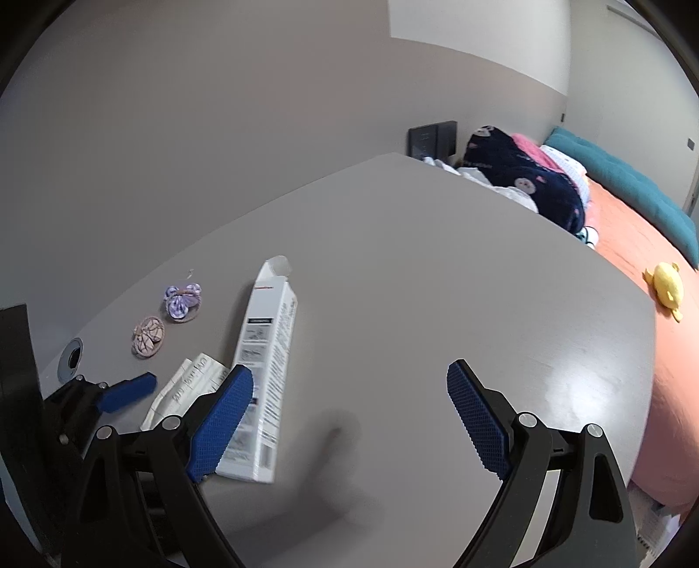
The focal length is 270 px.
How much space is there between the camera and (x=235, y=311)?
0.22m

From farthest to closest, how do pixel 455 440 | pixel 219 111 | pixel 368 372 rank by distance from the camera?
1. pixel 219 111
2. pixel 368 372
3. pixel 455 440

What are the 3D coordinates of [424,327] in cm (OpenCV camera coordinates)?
(5.7, 2.6, 19.6)

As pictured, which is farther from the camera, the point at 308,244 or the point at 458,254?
the point at 308,244

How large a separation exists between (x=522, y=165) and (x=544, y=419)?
0.50m

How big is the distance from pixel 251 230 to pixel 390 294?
18.2 cm

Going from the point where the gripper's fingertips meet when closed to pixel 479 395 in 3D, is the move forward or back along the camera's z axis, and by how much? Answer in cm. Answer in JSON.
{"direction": "back", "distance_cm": 4.6}

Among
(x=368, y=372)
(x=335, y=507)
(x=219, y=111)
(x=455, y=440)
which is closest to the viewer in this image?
(x=335, y=507)

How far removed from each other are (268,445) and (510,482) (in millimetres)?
133

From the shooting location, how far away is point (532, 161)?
16.64 inches

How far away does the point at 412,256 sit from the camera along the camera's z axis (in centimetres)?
24.8

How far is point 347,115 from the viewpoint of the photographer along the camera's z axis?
0.33 meters

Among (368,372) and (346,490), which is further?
(368,372)

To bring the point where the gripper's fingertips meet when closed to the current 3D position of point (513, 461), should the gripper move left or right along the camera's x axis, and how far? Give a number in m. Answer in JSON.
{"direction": "right", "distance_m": 0.046}

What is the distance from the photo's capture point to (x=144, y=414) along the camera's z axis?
0.15m

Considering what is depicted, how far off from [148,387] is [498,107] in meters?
0.99

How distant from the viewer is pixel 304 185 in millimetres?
358

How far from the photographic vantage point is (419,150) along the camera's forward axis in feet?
1.52

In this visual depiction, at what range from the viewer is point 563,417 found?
0.13m

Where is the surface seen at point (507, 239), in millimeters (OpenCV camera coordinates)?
(177, -61, 259)

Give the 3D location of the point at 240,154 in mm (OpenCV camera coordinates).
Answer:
(-128, -164, 266)

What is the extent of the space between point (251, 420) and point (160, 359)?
12.3 cm

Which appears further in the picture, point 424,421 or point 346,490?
point 424,421

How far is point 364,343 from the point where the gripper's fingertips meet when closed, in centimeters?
6.3

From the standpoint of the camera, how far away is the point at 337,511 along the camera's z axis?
11.7cm

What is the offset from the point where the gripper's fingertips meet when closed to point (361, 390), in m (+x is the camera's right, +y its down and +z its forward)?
(0.007, 0.027, 0.039)

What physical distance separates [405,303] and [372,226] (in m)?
0.11
